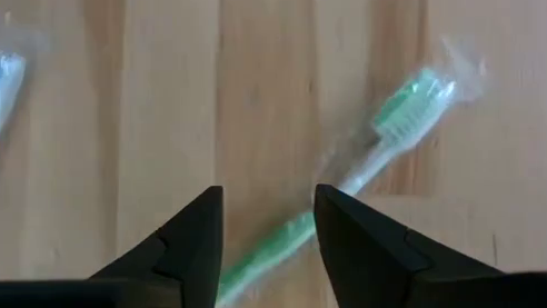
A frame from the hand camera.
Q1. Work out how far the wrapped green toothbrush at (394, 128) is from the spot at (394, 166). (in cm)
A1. Straight line: 1.4 centimetres.

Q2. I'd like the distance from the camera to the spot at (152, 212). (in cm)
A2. Somewhere near 14.9 centimetres.

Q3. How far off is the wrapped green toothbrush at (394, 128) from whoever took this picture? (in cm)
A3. Around 14.3 centimetres.

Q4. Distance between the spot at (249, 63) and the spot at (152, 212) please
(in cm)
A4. It comes to 7.5 centimetres.

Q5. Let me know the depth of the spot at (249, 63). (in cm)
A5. It's about 15.2 centimetres away.

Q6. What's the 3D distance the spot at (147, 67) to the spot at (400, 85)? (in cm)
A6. Best guess: 10.7 centimetres.

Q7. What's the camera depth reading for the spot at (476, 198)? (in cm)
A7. The depth is 13.8 centimetres.

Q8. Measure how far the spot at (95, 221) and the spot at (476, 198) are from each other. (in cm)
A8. Approximately 15.1 centimetres.

